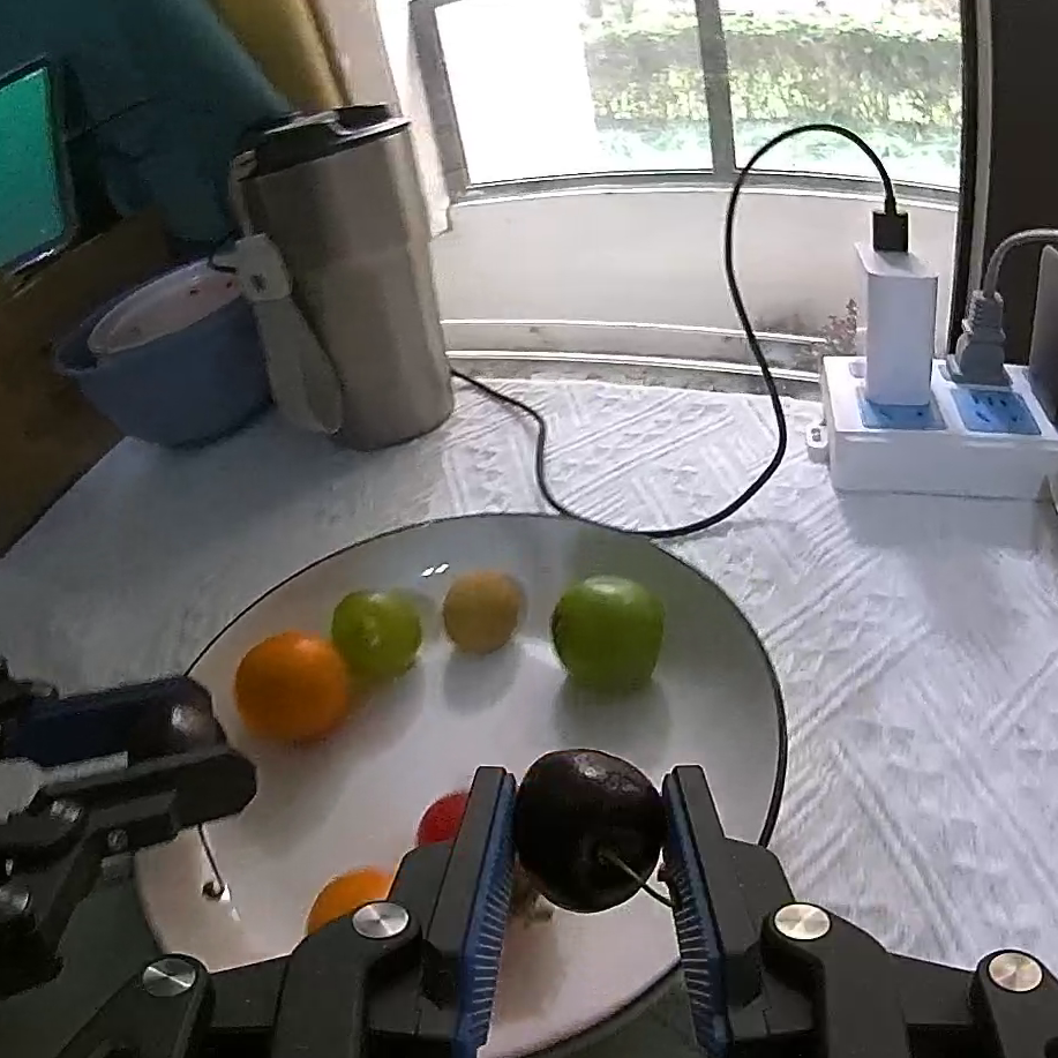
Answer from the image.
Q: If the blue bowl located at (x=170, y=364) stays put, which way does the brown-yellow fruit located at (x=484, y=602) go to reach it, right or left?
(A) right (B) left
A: B
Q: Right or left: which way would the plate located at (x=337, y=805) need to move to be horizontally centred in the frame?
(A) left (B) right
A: B
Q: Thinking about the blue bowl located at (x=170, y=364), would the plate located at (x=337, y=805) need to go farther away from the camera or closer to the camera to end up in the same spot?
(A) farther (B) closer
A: A
